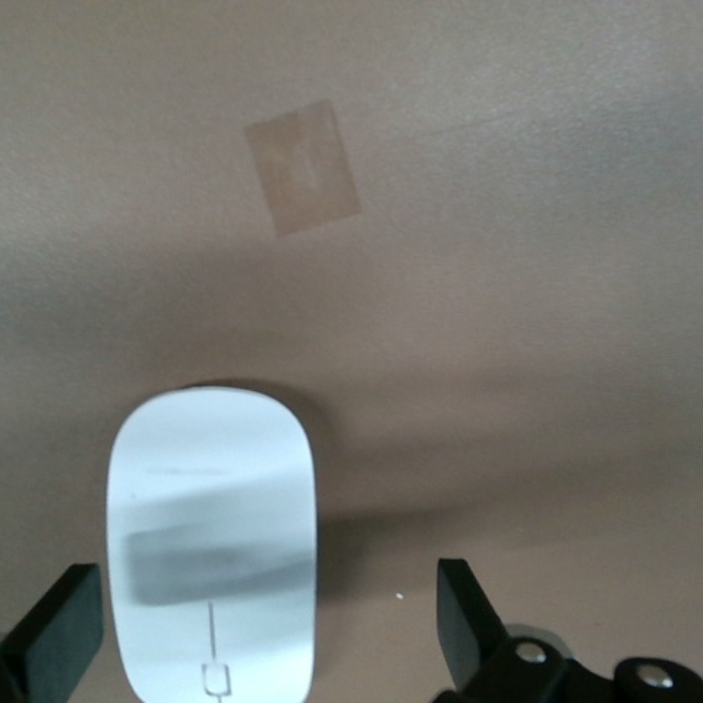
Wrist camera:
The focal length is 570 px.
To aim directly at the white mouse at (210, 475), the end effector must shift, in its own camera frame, up.
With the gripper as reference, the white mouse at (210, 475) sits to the left.
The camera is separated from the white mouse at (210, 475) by 16 cm.
